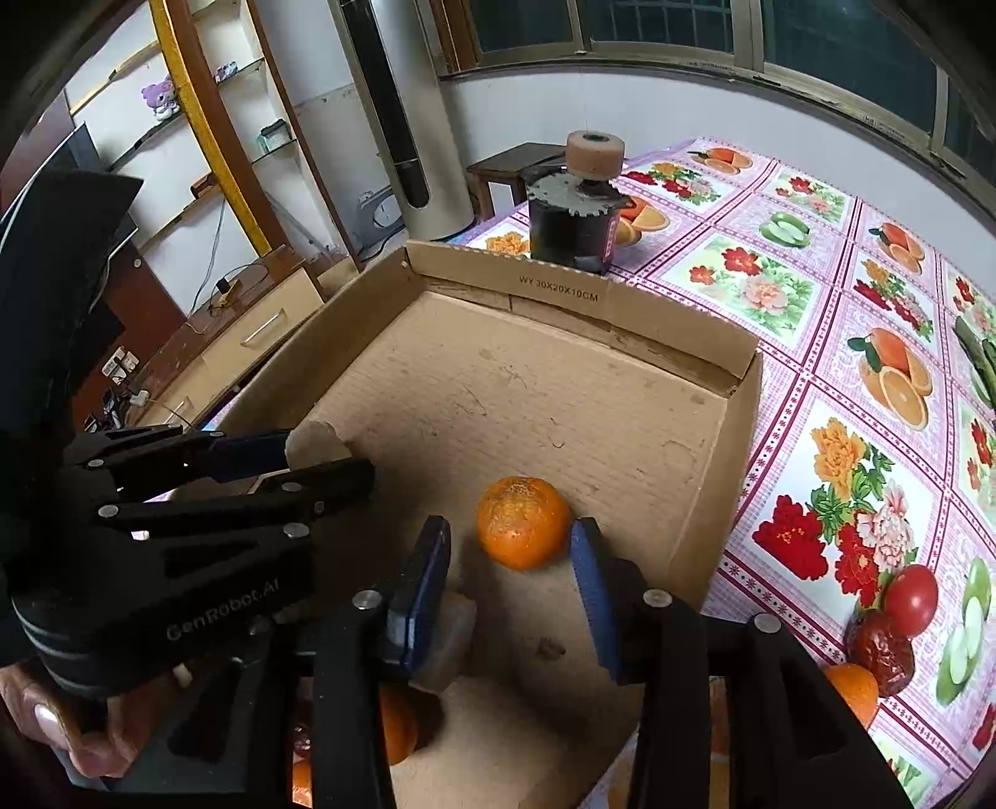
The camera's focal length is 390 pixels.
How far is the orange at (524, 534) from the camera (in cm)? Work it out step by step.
Physical size ≈ 3.1 cm
Edge pixels: (524, 477), (524, 570)
Apparent size = 570 − 477 = 93 px
Distance from the camera = focal length × physical size ÷ apparent size = 390 × 3.1 ÷ 93 = 13.0 cm
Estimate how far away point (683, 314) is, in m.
0.148
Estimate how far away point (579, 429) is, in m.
0.165
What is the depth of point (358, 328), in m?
0.207
